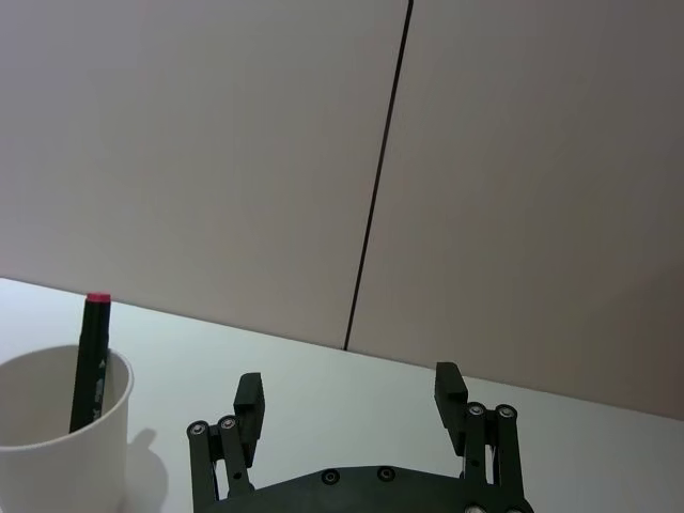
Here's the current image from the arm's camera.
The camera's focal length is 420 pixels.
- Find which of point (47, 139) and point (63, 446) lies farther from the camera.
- In this photo, of point (47, 139) and point (63, 446), the more distant one is point (47, 139).
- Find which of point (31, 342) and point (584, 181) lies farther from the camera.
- In this photo, of point (31, 342) and point (584, 181), the more distant one is point (31, 342).
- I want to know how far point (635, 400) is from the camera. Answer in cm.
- The distance from the camera to point (635, 400) comes out to 47.7cm.
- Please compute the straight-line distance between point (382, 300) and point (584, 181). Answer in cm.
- The distance from point (382, 300) to point (584, 181) is 23.1cm.
